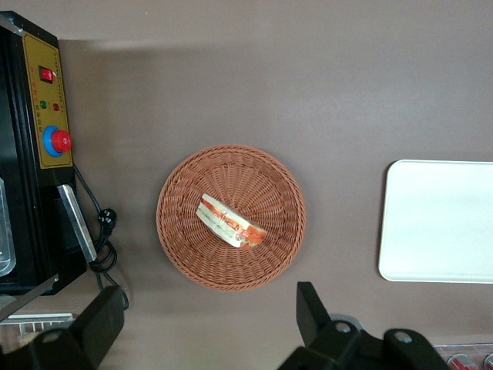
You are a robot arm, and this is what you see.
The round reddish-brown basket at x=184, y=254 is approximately 11 in in width.
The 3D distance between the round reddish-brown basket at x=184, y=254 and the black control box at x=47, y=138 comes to 13 in.
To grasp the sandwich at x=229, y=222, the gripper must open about 2 in.
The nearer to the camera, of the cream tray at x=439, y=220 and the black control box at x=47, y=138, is the black control box.
